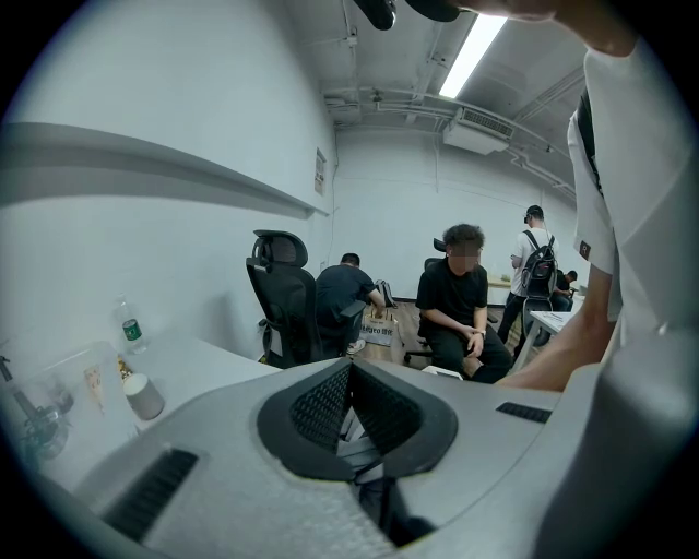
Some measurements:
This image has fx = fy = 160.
Work out how much farther the spot at pixel [367, 142] lies from the camera than the spot at pixel [227, 223] does.
1.37 m
Please identify which of the spot at pixel [276, 207] and the spot at pixel [368, 257] is nearest the camera.
The spot at pixel [276, 207]
Which one is more distant from the lens: the spot at pixel [404, 361] or the spot at pixel [398, 287]?
The spot at pixel [398, 287]
Along the viewing direction, how far away is the spot at pixel [403, 152]?
2.18 m
